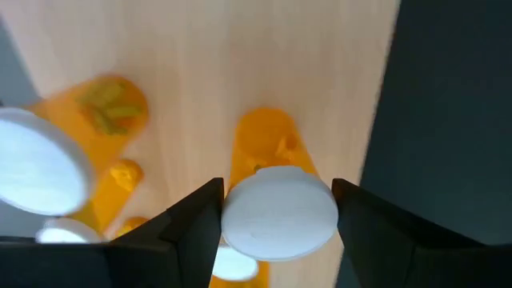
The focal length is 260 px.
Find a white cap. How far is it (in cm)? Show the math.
Pixel: (280, 214)
Opposite edges: (223, 213), (338, 213)
Apparent span = 338 - 223 = 115 px
Physical span ≈ 3.9 cm
Distance = focal length × physical span / apparent span = 260 × 3.9 / 115 = 8.8 cm
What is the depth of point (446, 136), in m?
0.191
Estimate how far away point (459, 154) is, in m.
0.197
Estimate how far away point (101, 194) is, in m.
0.143
